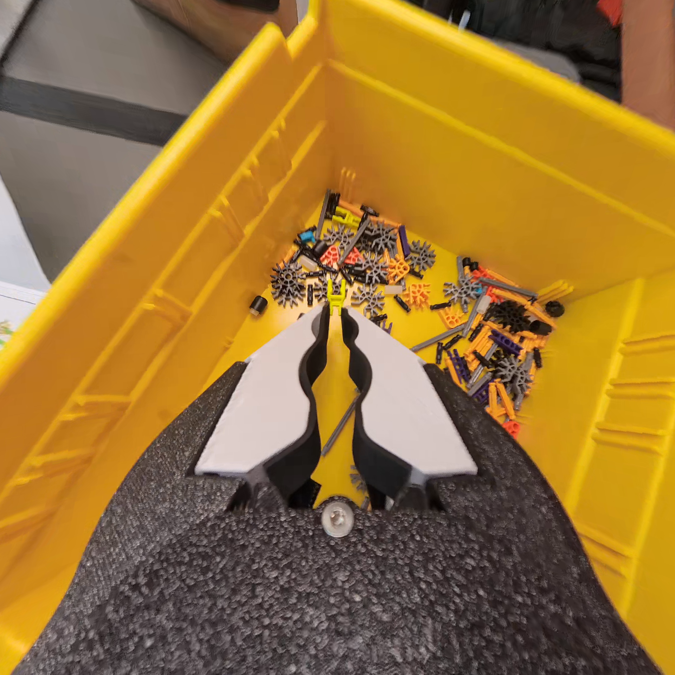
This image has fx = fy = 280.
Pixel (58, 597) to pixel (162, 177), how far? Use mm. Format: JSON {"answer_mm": 184}
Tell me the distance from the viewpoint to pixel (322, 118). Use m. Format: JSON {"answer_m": 0.16}
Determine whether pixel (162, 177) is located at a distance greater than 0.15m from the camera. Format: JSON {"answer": false}
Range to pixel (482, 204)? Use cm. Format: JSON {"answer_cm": 16}
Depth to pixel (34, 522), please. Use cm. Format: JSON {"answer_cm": 11}
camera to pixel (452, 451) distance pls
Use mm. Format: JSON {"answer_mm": 68}
